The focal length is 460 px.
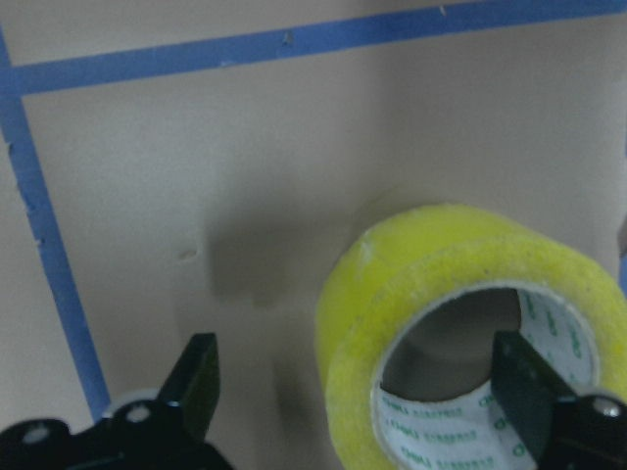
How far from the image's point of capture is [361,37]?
16.7 cm

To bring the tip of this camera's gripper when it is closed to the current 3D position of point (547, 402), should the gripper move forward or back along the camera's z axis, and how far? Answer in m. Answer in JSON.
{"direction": "back", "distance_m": 0.051}

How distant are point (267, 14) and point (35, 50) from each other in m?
0.081

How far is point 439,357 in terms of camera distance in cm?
20.5

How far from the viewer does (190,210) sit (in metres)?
0.177

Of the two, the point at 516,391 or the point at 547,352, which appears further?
the point at 547,352

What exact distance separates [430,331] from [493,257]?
0.069 meters

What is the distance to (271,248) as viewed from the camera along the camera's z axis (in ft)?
0.607

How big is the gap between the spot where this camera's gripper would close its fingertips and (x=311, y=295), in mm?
39

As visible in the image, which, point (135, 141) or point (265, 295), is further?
point (265, 295)

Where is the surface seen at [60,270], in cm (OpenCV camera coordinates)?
(-10.2, 1.5, 17.9)

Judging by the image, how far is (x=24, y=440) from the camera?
0.090 metres

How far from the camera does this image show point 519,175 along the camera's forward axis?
18.7 centimetres

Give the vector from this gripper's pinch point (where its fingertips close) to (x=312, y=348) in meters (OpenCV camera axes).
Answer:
(-0.016, 0.011, 0.039)

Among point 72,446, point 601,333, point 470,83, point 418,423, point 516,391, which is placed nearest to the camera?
point 72,446

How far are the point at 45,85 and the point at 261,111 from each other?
0.076m

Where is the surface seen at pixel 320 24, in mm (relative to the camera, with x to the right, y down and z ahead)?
(0, -75, 164)

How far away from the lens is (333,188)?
18.1 centimetres

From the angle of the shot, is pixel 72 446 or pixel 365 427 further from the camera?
pixel 365 427

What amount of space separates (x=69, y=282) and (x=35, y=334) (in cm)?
2.7

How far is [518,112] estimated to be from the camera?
0.590 ft

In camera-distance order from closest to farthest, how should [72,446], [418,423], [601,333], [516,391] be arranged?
[72,446]
[516,391]
[601,333]
[418,423]

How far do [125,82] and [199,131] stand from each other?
0.098ft

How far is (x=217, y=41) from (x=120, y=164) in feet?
0.188

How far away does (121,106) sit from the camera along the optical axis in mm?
165

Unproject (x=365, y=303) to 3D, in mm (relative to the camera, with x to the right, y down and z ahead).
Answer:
(14, 22, 146)

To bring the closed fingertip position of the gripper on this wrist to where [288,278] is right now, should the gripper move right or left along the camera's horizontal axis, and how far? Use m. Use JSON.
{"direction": "left", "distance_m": 0.025}
